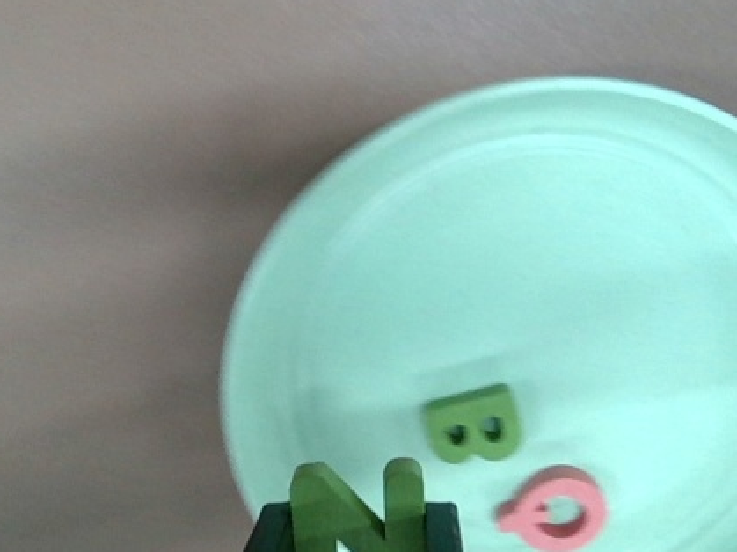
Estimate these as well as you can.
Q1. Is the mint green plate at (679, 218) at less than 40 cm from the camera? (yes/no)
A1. Yes

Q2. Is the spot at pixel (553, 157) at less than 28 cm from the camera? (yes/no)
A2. Yes

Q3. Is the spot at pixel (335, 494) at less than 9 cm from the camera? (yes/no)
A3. No

